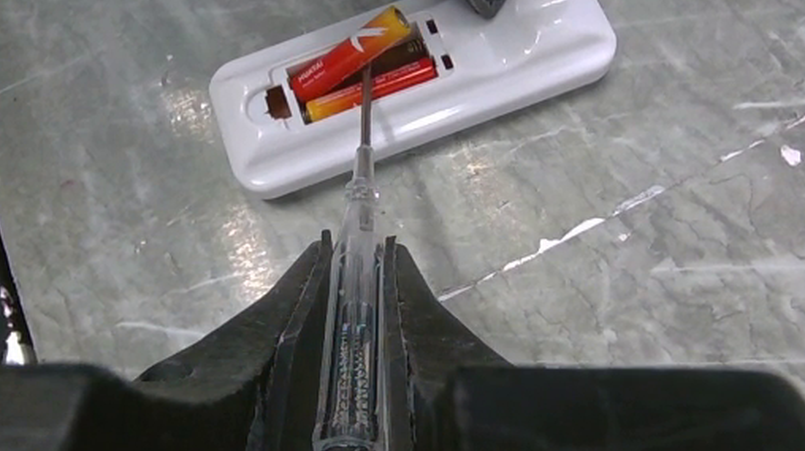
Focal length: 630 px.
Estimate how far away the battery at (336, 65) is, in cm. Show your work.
Actual size ~ 4.2 cm
Edges: (296, 93), (405, 18)
Size in the image = sqrt((405 - 296)**2 + (93 - 18)**2) = 132 px
Depth = focal length * actual size / size in the image = 630 * 4.2 / 132 = 20.0 cm
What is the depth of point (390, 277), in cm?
11.8
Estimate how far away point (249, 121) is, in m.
0.201
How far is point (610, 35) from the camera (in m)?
0.200
